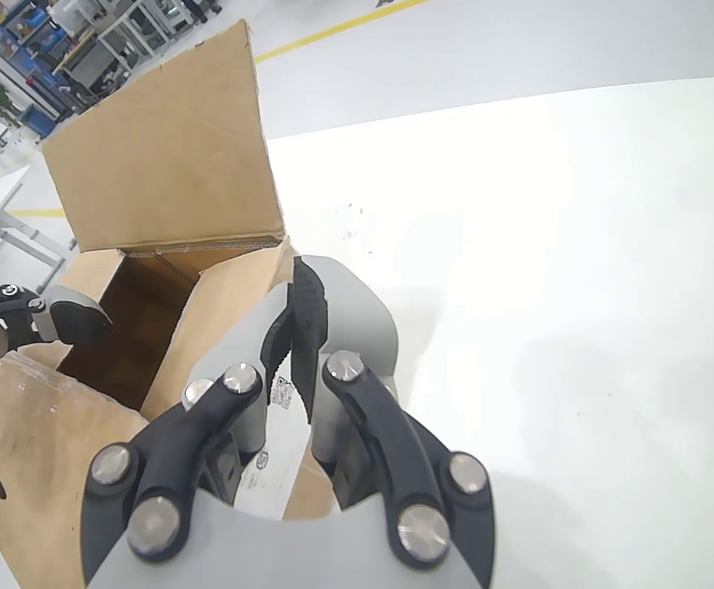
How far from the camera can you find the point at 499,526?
23.0cm

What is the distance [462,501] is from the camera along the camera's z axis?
0.07 meters

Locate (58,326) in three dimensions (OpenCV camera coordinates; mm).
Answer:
(-212, 24, 221)

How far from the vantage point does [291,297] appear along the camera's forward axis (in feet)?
0.38

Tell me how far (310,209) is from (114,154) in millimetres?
253

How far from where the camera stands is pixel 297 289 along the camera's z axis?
0.375ft

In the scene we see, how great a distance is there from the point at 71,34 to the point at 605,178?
6.05 metres

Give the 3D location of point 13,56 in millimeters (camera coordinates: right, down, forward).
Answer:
(-4403, -3100, 3647)

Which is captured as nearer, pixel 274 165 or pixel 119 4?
pixel 274 165

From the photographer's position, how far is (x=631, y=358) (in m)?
0.26

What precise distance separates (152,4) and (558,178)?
5.43 m

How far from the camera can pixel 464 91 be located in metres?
1.42

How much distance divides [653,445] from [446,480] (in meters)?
0.23

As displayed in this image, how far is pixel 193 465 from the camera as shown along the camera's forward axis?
0.06 metres

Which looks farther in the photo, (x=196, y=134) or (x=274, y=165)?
(x=274, y=165)

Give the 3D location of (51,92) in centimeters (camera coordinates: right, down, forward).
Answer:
(-403.6, -270.0, 395.3)

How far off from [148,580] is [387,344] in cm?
7.0

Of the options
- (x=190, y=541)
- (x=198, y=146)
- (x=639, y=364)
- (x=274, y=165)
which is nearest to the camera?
(x=190, y=541)

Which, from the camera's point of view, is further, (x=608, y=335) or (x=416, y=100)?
(x=416, y=100)

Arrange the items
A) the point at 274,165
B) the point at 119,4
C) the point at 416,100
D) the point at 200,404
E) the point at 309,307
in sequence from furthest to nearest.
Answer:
the point at 119,4
the point at 416,100
the point at 274,165
the point at 309,307
the point at 200,404

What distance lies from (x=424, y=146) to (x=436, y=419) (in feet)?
1.04

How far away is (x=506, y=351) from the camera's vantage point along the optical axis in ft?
0.95

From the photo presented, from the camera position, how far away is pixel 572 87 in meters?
1.22
